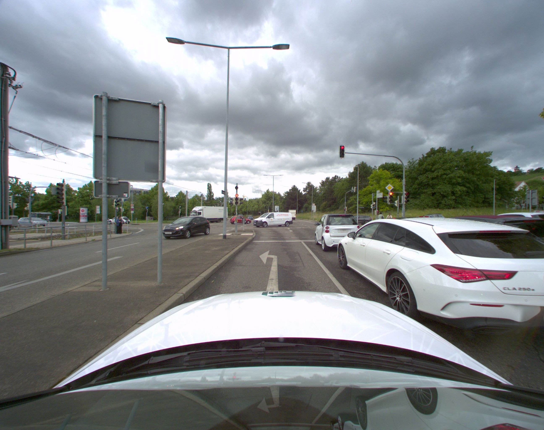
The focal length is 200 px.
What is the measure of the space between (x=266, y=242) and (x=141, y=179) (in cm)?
756

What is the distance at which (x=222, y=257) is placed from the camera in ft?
21.7

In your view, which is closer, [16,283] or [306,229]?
[16,283]

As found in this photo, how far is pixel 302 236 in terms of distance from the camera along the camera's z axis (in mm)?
13649

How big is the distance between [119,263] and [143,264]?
1565 millimetres

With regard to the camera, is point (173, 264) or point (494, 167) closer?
point (173, 264)

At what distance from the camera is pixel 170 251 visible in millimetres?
7972

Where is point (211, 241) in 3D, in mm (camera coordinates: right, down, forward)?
(-3246, 1406, 10335)

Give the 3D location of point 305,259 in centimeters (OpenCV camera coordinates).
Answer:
(101, 151, 683)

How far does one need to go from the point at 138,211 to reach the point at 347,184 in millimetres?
61454

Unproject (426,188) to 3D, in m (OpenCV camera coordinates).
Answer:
(38.23, -6.40, 51.48)

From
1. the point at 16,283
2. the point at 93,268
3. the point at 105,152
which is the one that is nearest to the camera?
the point at 105,152

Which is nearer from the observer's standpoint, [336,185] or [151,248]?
[151,248]

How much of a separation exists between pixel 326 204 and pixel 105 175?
78.0m

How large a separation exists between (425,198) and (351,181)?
18561mm

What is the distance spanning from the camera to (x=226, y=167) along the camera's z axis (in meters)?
11.9

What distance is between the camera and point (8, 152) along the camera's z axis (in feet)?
29.8

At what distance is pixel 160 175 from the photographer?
4.15 metres

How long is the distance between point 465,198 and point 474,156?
955 centimetres

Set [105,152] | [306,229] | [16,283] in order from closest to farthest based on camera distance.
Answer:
[105,152], [16,283], [306,229]

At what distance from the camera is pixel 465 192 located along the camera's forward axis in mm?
48025

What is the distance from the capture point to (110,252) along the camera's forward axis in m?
8.65

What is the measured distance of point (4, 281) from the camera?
193 inches
